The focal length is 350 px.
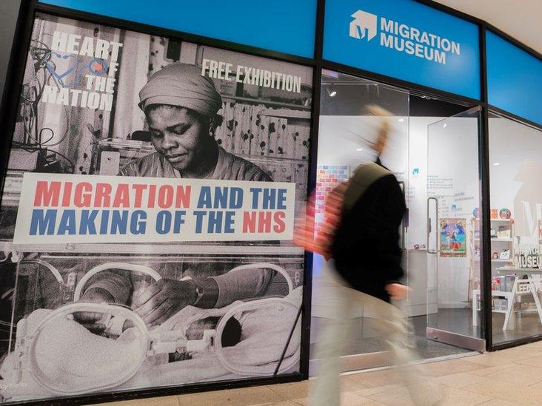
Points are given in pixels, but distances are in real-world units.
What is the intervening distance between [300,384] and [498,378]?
1540 mm

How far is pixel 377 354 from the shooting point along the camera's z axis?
281 cm

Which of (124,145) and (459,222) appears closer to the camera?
(124,145)

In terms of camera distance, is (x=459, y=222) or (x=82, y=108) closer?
(x=82, y=108)

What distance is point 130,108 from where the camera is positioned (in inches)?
93.5

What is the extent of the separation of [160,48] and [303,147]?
3.93 feet

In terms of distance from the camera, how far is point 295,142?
2687 millimetres

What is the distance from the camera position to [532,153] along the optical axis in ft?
15.7

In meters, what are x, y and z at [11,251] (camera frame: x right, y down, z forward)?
(-1.46, 0.28, 2.13)

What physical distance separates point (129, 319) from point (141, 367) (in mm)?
300

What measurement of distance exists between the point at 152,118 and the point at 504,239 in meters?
4.93

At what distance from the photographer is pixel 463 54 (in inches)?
139

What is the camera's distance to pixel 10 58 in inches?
85.3

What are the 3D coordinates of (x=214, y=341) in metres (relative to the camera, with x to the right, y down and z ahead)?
(-0.37, 0.92, 2.37)

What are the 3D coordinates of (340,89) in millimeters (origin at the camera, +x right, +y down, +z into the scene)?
(735, -1200, 3629)

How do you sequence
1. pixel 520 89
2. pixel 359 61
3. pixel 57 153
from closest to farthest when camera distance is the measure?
pixel 57 153 < pixel 359 61 < pixel 520 89

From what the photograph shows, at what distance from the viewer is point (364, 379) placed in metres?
2.57

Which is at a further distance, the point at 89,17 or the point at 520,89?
the point at 520,89

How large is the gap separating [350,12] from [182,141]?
188 cm

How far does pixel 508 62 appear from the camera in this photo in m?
3.84

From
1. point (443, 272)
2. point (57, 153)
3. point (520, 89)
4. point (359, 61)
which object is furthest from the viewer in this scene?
point (443, 272)

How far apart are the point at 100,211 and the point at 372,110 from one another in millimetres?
2861

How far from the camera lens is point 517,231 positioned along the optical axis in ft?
15.4
